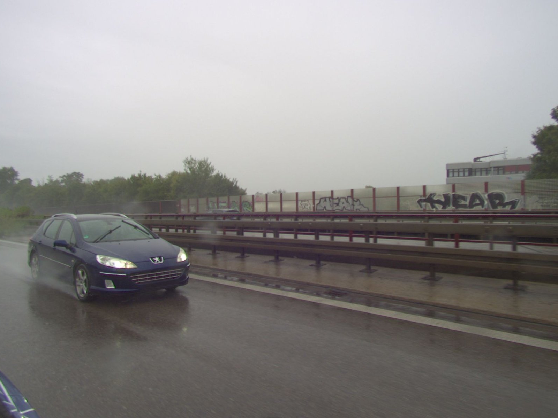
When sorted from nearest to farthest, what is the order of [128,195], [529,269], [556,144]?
[529,269] < [556,144] < [128,195]

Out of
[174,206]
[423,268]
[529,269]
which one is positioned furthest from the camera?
[174,206]

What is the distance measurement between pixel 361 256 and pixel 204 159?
44.4 meters

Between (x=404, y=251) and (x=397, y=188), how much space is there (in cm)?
2159

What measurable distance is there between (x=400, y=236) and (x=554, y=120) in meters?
23.5

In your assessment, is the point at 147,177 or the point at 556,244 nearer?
the point at 556,244

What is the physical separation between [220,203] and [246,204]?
4567 millimetres

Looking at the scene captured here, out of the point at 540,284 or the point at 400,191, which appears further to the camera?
the point at 400,191

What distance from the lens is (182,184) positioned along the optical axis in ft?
156

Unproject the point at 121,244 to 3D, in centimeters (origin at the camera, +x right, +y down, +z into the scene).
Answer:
(-361, 79, 794)

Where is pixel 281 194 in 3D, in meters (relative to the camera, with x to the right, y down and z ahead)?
(0.19, -1.40, 35.01)

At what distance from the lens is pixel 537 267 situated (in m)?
5.36

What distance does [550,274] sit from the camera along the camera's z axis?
5.83 meters

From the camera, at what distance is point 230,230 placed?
11602 millimetres

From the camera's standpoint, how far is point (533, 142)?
24306 mm

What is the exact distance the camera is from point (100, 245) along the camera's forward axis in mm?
7611

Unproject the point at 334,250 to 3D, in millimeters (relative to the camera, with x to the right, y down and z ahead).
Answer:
(1215, 893, 7646)

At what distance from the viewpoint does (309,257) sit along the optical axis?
9.34 meters

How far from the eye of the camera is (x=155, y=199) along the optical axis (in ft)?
201

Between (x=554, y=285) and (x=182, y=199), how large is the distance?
45666 millimetres

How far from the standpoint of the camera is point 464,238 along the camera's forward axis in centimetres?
676

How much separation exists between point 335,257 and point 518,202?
19.4 m

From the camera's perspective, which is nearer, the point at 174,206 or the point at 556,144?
the point at 556,144
